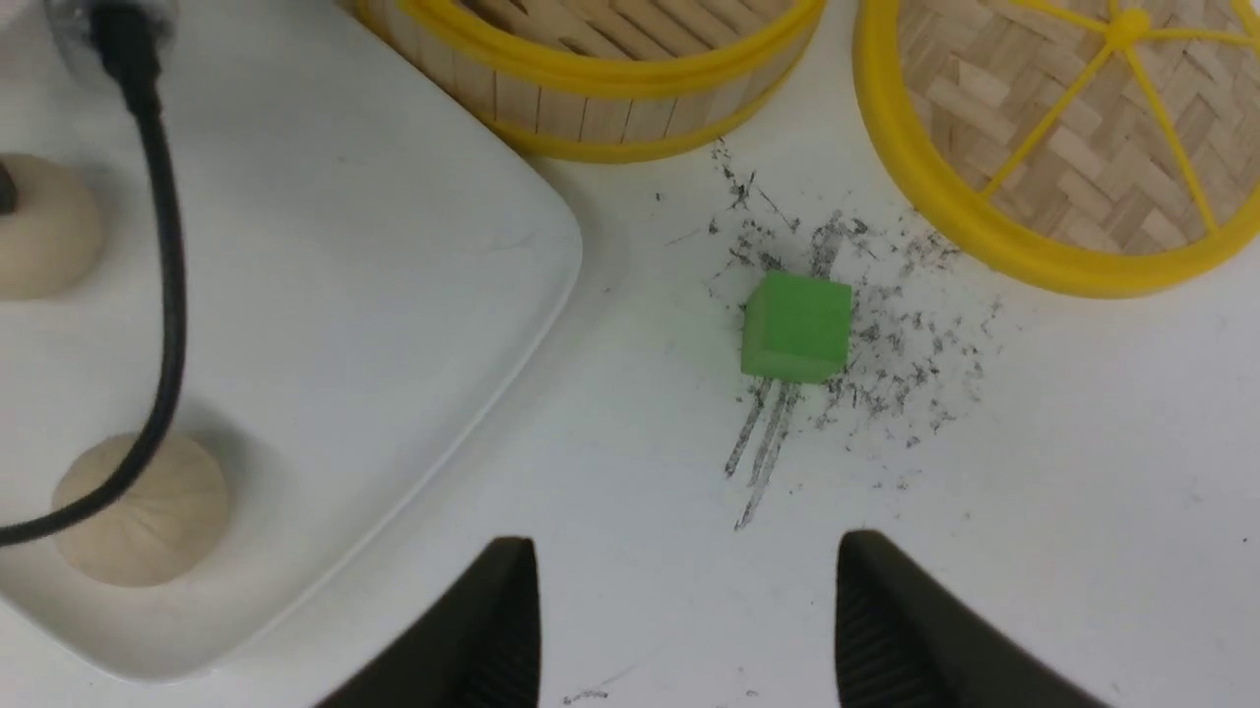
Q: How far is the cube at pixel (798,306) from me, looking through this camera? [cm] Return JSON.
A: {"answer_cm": 35.4}
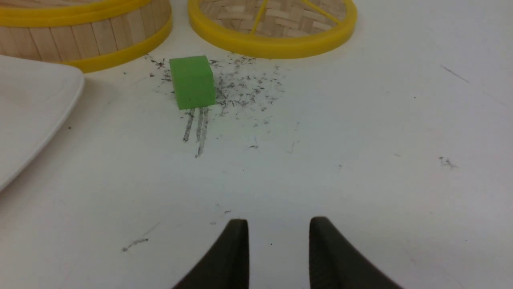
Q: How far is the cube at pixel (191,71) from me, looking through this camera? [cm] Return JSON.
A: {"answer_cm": 32.7}
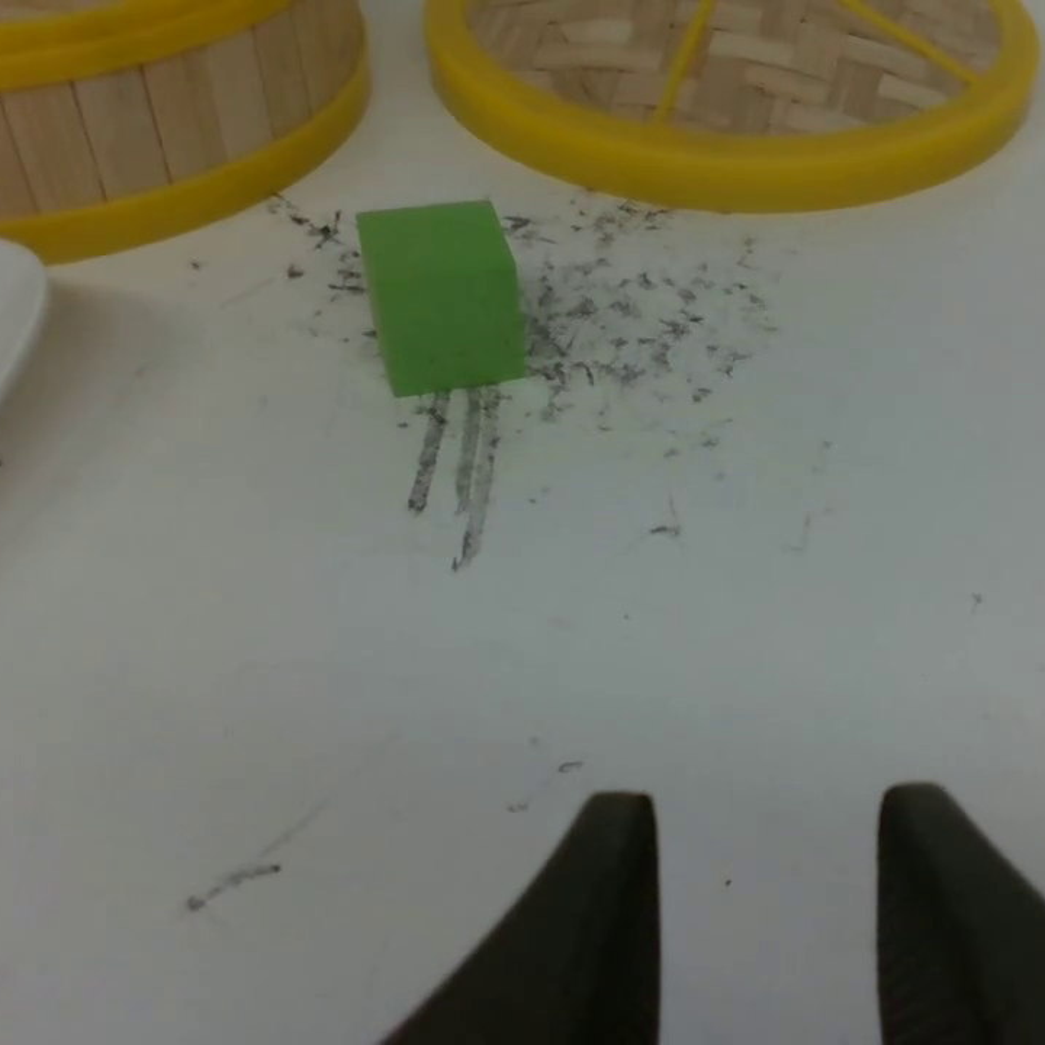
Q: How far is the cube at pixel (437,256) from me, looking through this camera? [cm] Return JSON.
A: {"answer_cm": 32.6}
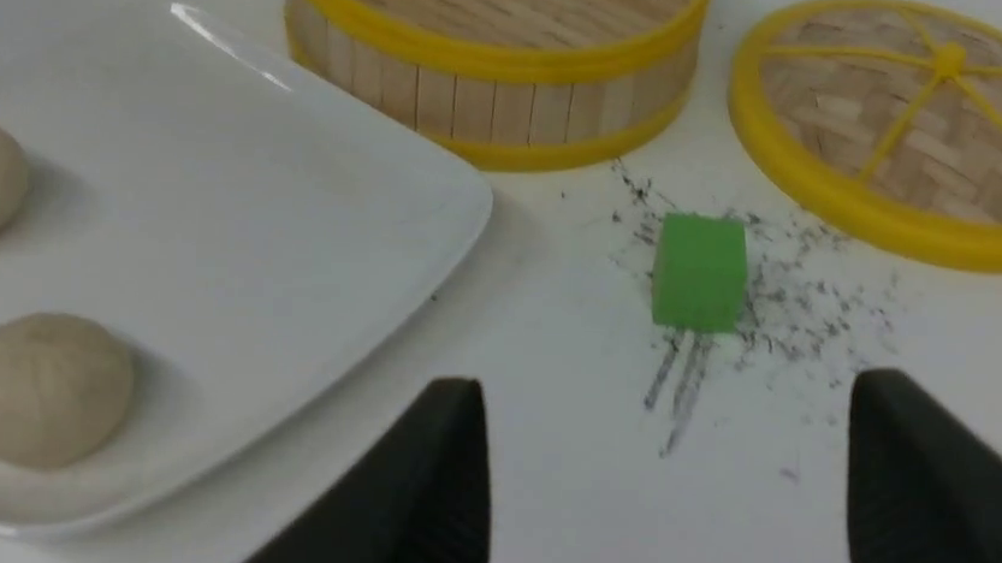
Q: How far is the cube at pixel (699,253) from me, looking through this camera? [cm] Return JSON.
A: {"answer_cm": 45.5}
